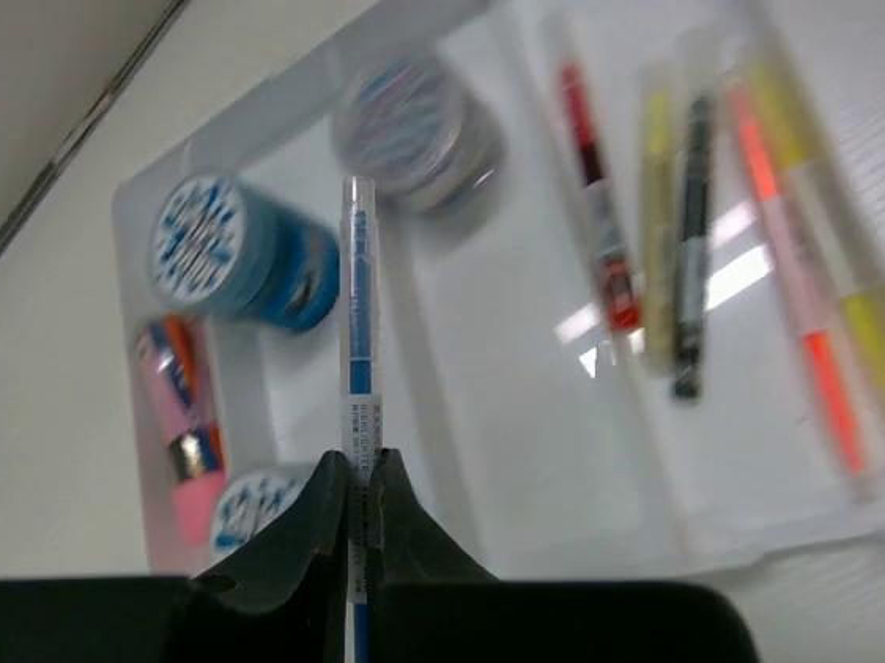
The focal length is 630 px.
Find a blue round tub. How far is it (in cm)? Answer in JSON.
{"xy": [236, 252], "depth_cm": 26.2}
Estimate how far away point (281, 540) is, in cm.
9.0
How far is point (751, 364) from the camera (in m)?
0.217
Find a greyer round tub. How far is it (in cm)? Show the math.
Pixel: (418, 126)
Edges: (363, 64), (466, 201)
Size in the image = √((466 - 363)² + (201 - 64)²) = 171 px
True size ≈ 7.3 cm
Distance = focal length × true size / size in the image = 630 × 7.3 / 171 = 26.9 cm
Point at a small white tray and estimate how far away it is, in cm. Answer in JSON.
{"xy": [512, 473], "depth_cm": 25.9}
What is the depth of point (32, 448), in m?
0.473
